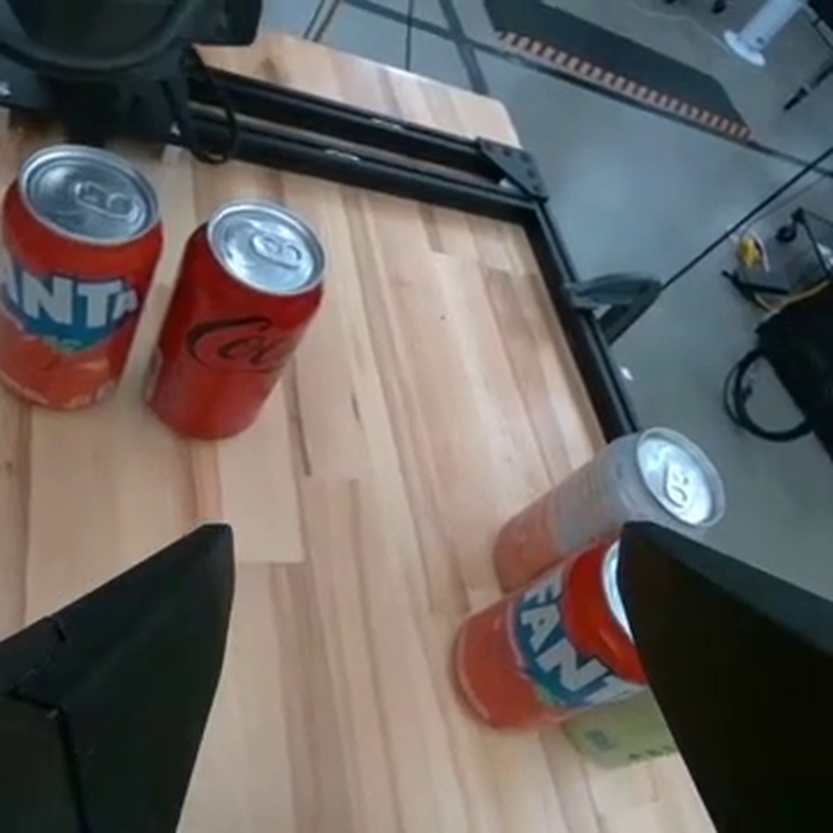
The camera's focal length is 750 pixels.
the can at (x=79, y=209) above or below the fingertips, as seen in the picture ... above
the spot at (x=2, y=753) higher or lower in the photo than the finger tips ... lower
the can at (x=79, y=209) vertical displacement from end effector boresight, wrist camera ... up: 31 millimeters
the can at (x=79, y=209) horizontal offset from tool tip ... left: 124 millimeters
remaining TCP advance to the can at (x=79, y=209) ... 212 millimeters
